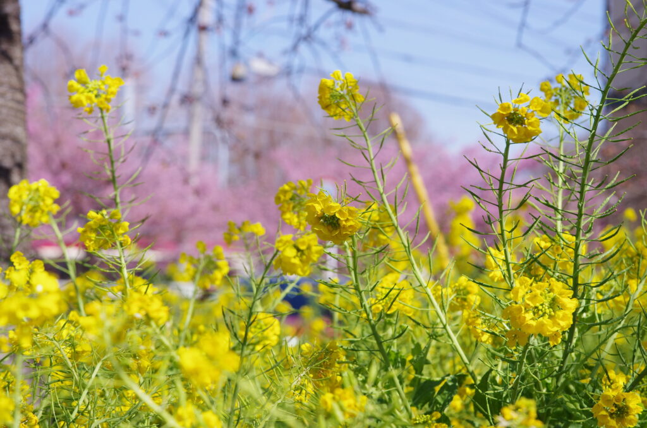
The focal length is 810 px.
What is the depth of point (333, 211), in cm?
73.4
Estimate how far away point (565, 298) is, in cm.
70.1
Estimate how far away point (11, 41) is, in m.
1.410
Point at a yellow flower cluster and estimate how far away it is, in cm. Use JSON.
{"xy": [539, 310], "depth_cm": 69.7}
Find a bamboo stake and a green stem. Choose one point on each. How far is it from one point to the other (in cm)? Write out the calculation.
Bamboo stake: pixel (420, 189), depth: about 257.9 cm
Green stem: pixel (407, 247), depth: about 78.3 cm
Offset in the image plane: about 25.3 cm
Depth offset = 257.9 - 78.3 = 179.6 cm
Straight-line distance = sqrt(offset in the image plane^2 + depth offset^2) = sqrt(25.3^2 + 179.6^2) = 181.4 cm
